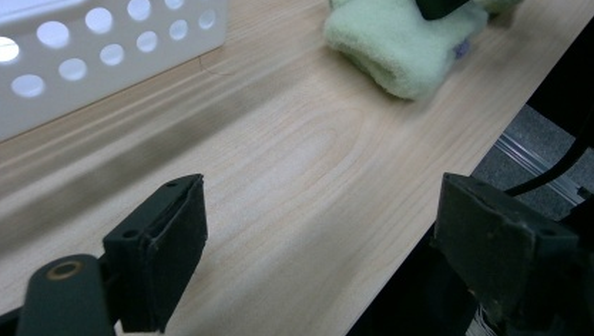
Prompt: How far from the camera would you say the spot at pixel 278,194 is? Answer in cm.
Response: 13.1cm

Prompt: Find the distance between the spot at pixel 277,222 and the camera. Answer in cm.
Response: 12.4cm

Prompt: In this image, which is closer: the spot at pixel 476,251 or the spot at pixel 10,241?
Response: the spot at pixel 476,251

